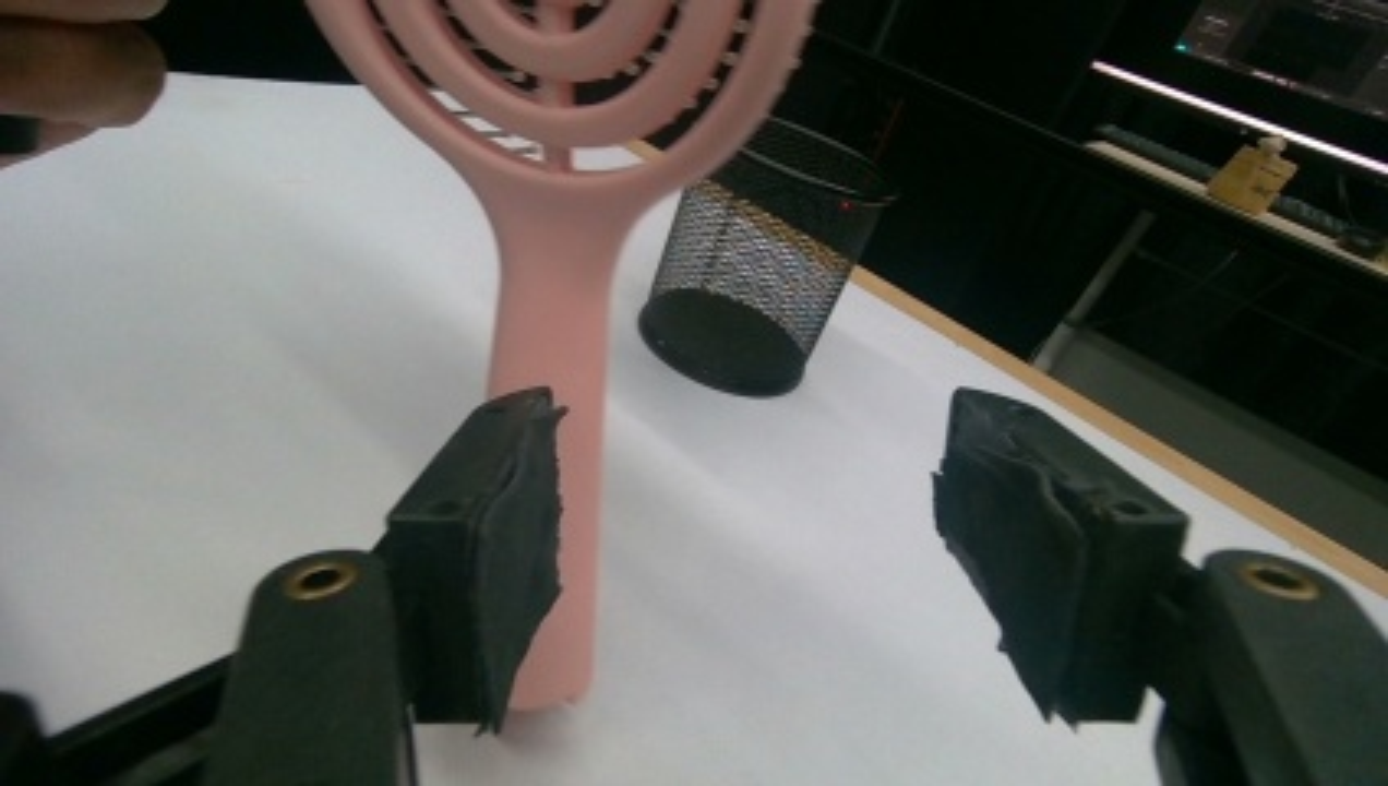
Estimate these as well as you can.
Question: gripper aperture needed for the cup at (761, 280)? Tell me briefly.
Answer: The cup at (761, 280): about 3.0 inches.

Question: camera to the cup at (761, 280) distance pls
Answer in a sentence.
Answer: The cup at (761, 280) sits about 11.3 inches away.

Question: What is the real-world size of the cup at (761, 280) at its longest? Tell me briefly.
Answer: Looks like 5.1 inches.

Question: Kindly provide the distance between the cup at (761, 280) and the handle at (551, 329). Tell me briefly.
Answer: Close to 6.1 inches.

